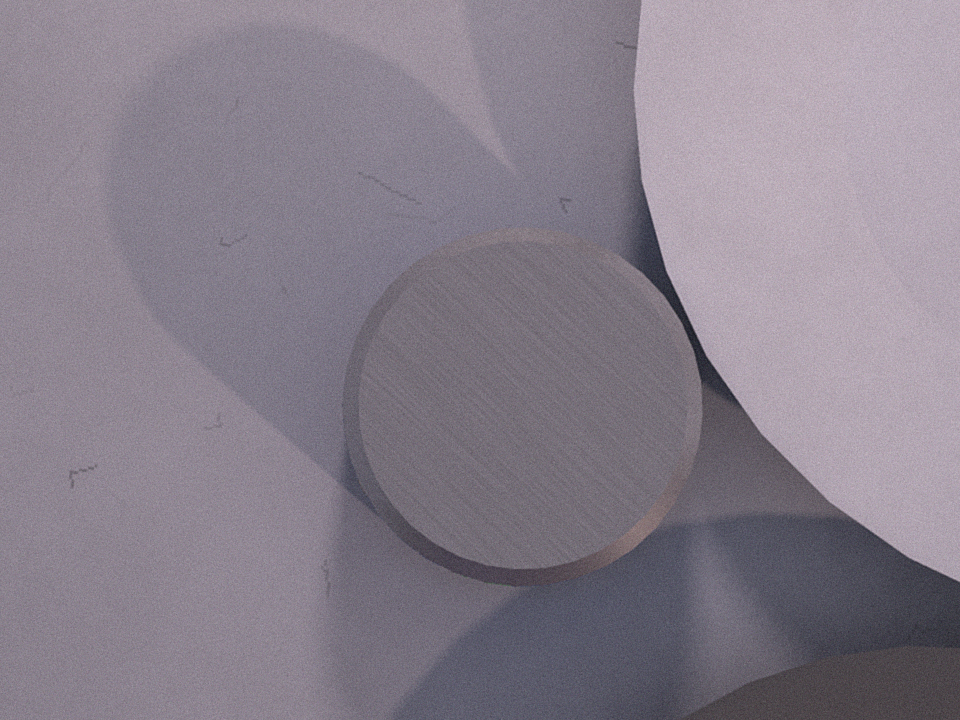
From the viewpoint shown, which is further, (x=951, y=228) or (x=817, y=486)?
(x=951, y=228)

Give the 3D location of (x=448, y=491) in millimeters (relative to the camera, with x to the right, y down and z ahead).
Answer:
(-7, 31, 418)

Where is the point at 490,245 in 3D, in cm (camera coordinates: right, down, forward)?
(0.2, -2.7, 42.5)

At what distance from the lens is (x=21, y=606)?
45.0 centimetres

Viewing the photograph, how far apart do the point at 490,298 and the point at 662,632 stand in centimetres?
9.7

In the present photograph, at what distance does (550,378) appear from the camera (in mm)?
421

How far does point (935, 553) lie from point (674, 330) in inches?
3.22

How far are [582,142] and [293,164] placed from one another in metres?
0.074

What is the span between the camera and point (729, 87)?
0.450m

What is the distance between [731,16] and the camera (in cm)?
45.1

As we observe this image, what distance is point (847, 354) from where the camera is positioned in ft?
1.462

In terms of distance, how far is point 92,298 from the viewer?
45.8 centimetres

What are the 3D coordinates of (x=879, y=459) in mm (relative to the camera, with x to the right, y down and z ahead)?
(97, 24, 436)

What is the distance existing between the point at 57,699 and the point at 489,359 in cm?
13.9

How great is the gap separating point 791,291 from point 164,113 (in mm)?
166

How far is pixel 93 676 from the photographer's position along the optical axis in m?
0.448

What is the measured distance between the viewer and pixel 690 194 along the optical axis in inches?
17.34

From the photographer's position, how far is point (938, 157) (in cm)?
45.9

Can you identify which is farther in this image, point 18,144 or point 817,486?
point 18,144

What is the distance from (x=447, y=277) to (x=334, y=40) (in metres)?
0.082
